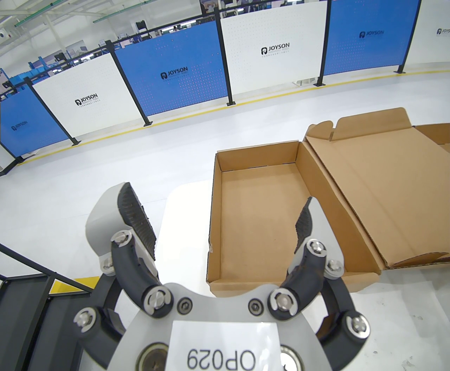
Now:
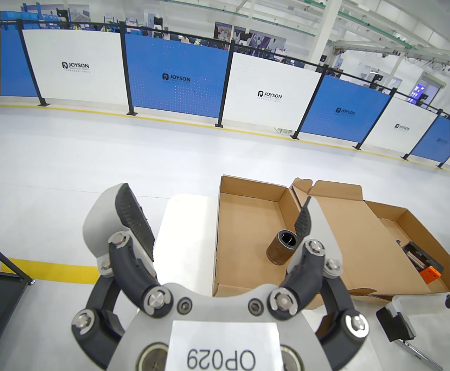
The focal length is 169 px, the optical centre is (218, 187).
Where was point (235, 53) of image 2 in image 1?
[223, 19]
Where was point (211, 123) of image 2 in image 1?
[223, 104]
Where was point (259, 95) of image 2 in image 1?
[263, 52]
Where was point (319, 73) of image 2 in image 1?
[324, 1]
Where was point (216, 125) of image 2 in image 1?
[227, 104]
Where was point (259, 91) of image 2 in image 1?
[262, 48]
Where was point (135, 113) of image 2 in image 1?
[151, 122]
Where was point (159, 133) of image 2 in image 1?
[176, 132]
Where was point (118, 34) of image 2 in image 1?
[109, 54]
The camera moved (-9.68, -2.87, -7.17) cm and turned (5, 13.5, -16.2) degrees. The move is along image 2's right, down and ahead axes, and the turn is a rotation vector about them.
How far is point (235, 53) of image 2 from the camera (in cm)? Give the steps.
In image 1: (223, 19)
Lens distortion: too large to triangulate
Depth by eye: about 217.4 cm
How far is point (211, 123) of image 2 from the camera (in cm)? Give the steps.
In image 1: (223, 104)
Lens distortion: small
Without the rotation = (223, 104) rotated by (-5, -13.5, 16.2) degrees = (204, 120)
Disparity in x = 204 - 211 = -7 px, too small to triangulate
Depth by eye: about 275.0 cm
